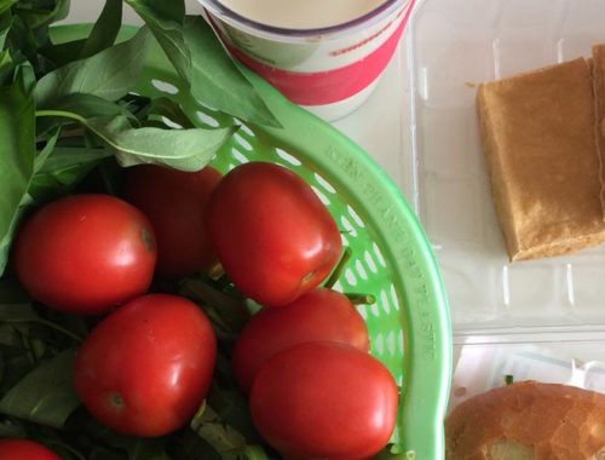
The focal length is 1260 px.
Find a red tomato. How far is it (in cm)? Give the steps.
Pixel: (271, 233)
Opposite edges: (232, 170), (307, 291)
Span in pixels = sqrt((307 - 232)**2 + (291 - 170)**2) = 142 px
Actual span ~ 6.0 cm
Distance = focal length * actual span / span in pixels = 1260 * 6.0 / 142 = 53.2 cm
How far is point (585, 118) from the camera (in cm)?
67.7
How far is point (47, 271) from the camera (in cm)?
51.7
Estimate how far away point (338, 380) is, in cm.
49.7
